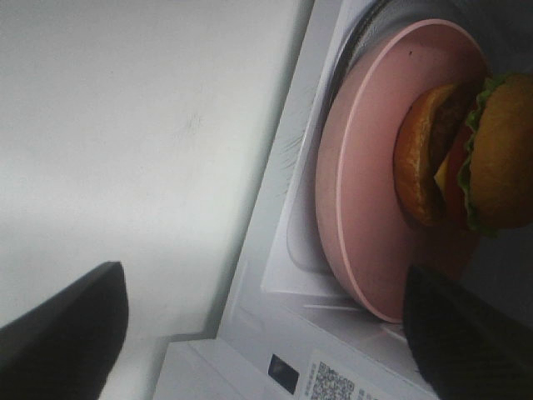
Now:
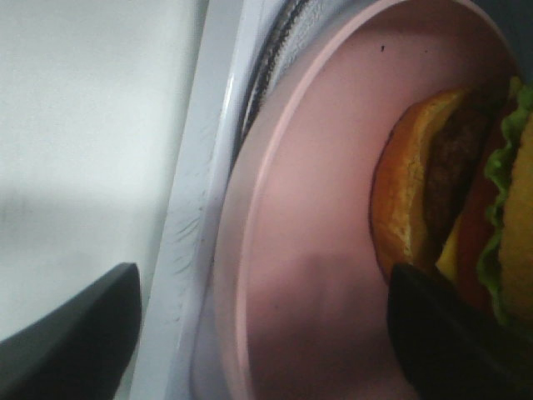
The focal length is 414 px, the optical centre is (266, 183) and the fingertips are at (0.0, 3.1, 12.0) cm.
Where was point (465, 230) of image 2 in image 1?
[452, 157]
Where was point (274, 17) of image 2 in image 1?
[356, 23]
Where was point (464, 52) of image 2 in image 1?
[458, 58]
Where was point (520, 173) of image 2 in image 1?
[484, 121]
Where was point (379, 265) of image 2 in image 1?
[395, 192]
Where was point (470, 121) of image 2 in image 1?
[459, 99]
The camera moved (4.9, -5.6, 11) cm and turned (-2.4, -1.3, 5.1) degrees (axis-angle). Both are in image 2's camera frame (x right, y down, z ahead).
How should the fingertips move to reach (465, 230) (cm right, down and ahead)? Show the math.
Match in image 1: (452, 157)
Lens distortion: small
Without the rotation = (452, 157) rotated by (2.4, 1.3, -5.1) degrees = (460, 122)
Disparity in y = 122 - 230 = -108 px
Pixels from centre = 122 - 183 = -61 px
Depth = (focal length * move down - pixels from centre * move ahead) / disparity = (414 * (-5.6) - (-61) * 11) / (-108) = (-2318.4 - (-671)) / (-108) = -1647.4 / (-108) = 15.3 cm
Right of the camera = (x - centre x) * depth / focal length = (465 - 266) * 15.3 / 414 = 7.4 cm
Down from the camera = (y - centre y) * depth / focal length = (230 - 183) * 15.3 / 414 = 1.7 cm
Offset = (right, down, depth) - fingertips = (7.4, 1.7, 15.3) - (0.0, 3.1, 12.0) = (7.4, -1.4, 3.3) cm
Between the fingers? no
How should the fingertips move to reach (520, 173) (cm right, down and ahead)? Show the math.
Match in image 1: (484, 121)
Lens distortion: small
Without the rotation = (484, 121) rotated by (2.4, 1.3, -5.1) degrees = (491, 82)
Disparity in y = 82 - 173 = -91 px
Pixels from centre = 82 - 183 = -101 px
Depth = (focal length * move down - pixels from centre * move ahead) / disparity = (414 * (-5.6) - (-101) * 11) / (-91) = (-2318.4 - (-1111)) / (-91) = -1207.4 / (-91) = 13.3 cm
Right of the camera ≈ 8.0 cm
Down from the camera ≈ -0.3 cm
Offset = (right, down, depth) - fingertips = (8.0, -0.3, 13.3) - (0.0, 3.1, 12.0) = (8.0, -3.4, 1.3) cm
Between the fingers? no
